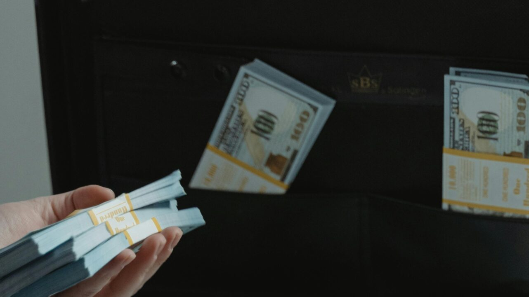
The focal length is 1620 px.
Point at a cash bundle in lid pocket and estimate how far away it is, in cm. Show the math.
Position in the image: (489, 143)
Endpoints: (488, 71), (490, 213)
Apparent size = √((490 − 488)² + (213 − 71)²) = 142 px
Actual size ≈ 10.0 cm
Distance from the camera = focal length × actual size / apparent size = 1620 × 10.0 / 142 = 114.1 cm
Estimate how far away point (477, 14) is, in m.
1.12
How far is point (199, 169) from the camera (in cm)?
120.9
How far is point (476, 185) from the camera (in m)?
1.16
